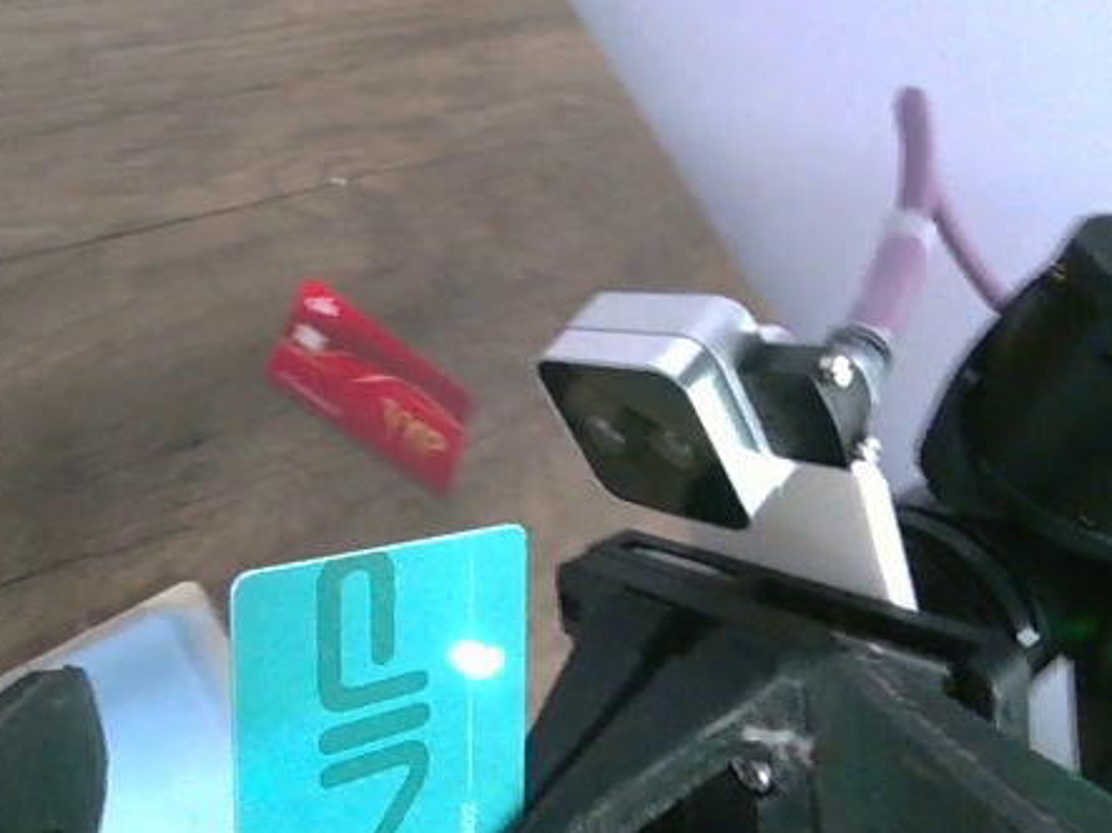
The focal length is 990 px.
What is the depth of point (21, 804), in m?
0.08
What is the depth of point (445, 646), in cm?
15.9
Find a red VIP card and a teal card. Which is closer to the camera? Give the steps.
Red VIP card: pixel (335, 357), depth ≈ 37.0 cm
Teal card: pixel (380, 661), depth ≈ 15.2 cm
Comparison: 15.2 < 37.0
Closer to the camera: teal card
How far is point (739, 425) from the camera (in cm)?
18.0
